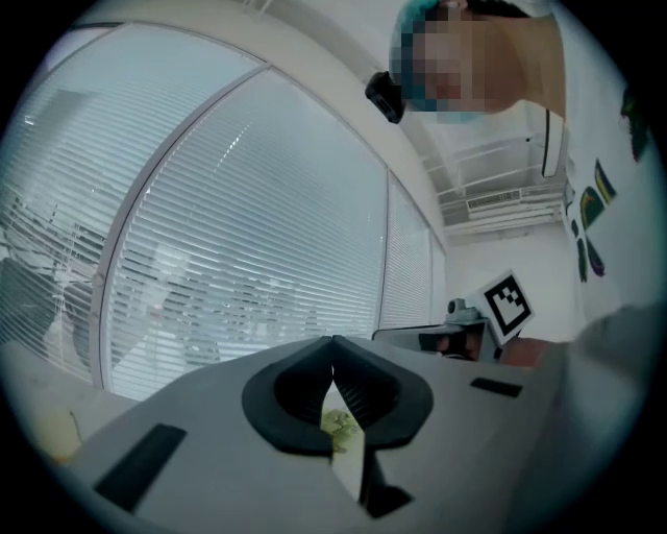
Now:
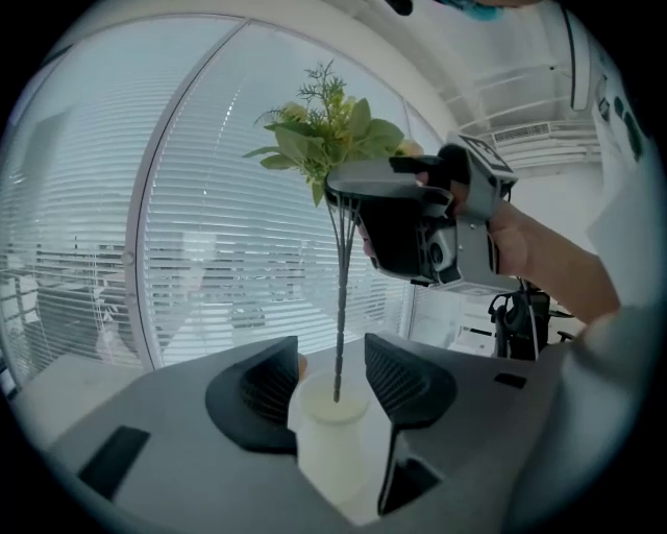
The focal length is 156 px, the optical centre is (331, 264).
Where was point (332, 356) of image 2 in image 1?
hidden
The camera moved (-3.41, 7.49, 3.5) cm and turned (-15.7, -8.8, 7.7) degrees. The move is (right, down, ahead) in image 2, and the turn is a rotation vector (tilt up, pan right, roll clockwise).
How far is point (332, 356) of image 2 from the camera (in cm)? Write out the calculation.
Same point in image 1: hidden, so can't triangulate
Estimated depth ~ 50.9 cm
